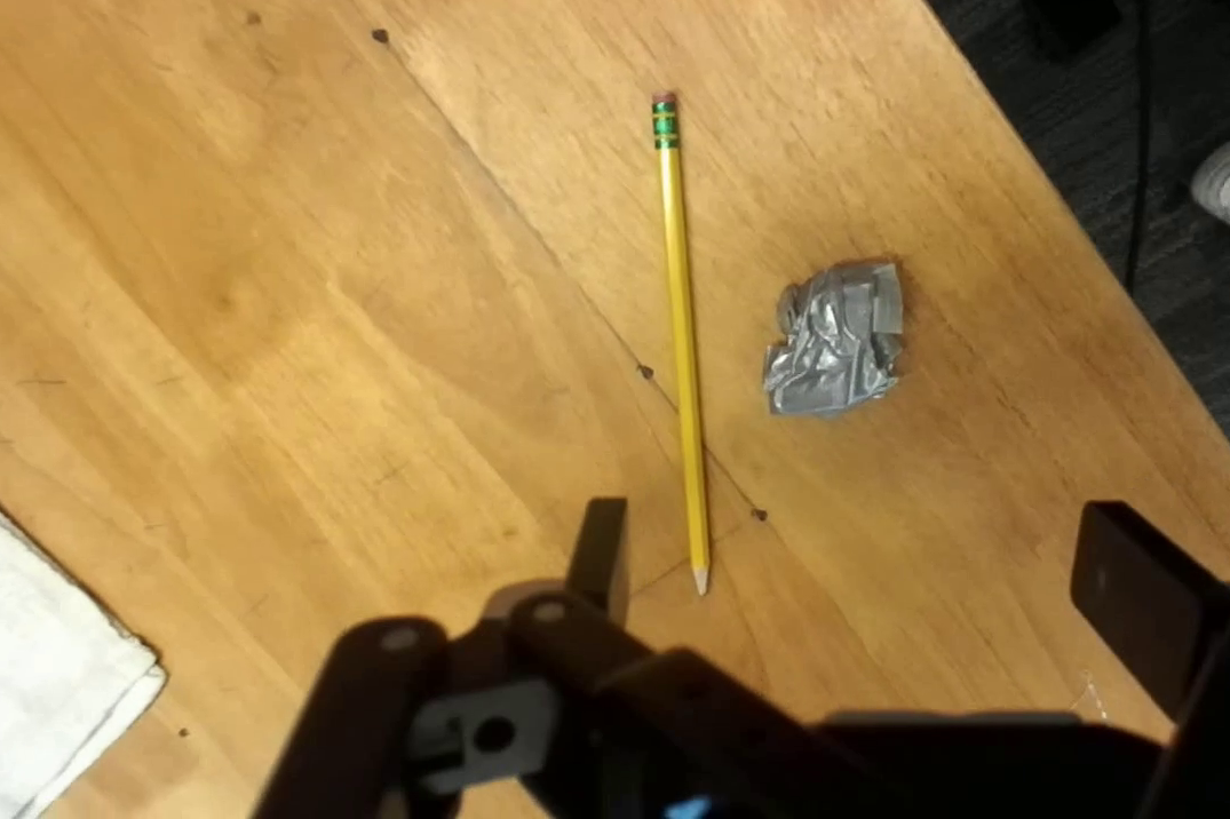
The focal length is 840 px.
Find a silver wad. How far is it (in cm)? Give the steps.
Pixel: (838, 311)
Endpoints: (833, 268), (833, 415)
Size in the image = 415 - 268 = 147 px
Physical size ≈ 4.8 cm
Depth = focal length × physical size / size in the image = 840 × 4.8 / 147 = 27.4 cm
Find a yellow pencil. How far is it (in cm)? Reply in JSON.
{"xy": [665, 105], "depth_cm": 27.0}
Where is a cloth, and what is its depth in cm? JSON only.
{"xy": [60, 672], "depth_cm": 40.8}
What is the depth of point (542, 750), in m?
0.116
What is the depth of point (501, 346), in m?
0.314
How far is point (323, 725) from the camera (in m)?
0.092
